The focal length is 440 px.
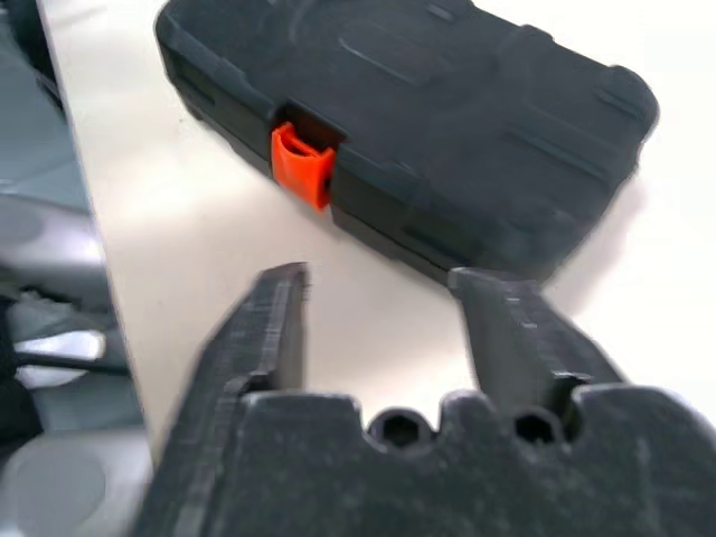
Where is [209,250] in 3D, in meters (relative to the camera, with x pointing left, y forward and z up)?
(0.074, 0.231, 0.008)

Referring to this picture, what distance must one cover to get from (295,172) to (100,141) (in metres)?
0.14

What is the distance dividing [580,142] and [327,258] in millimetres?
128

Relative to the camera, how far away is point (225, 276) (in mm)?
224

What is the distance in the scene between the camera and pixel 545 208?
179 millimetres

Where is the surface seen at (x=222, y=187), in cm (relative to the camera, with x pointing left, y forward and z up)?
(7.3, 24.9, 4.4)

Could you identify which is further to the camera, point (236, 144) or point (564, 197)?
point (236, 144)

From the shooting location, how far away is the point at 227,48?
0.22 m

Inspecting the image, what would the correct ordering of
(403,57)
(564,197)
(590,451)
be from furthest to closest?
(403,57) > (564,197) > (590,451)

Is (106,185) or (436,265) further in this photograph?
(106,185)

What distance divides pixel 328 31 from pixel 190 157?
10.5 cm

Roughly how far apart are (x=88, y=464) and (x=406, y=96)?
0.32 meters

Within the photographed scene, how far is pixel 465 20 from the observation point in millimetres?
233

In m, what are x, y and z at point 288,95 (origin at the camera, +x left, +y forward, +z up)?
(0.029, 0.203, 0.078)

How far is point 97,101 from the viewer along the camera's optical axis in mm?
278

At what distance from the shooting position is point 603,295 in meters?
0.21

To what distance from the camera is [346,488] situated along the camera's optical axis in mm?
51

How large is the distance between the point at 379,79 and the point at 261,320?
17.0 cm

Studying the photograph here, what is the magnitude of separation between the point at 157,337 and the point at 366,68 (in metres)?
0.16

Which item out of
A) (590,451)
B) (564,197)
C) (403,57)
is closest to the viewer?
(590,451)

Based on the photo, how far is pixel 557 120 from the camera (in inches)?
7.91

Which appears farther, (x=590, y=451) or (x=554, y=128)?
(x=554, y=128)

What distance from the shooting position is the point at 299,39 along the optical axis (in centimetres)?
22.0
